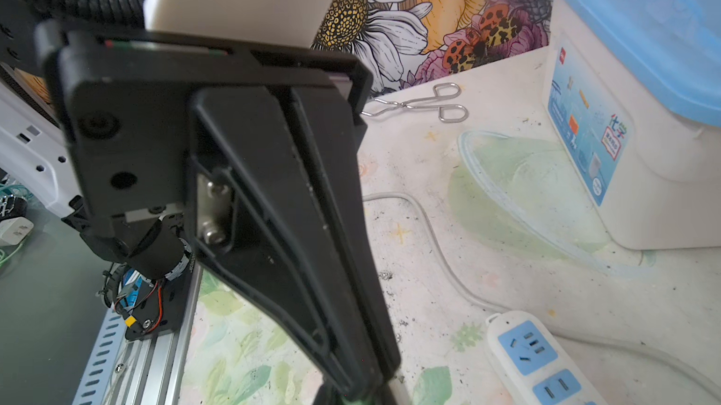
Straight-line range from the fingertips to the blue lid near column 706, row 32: 13.4 in.
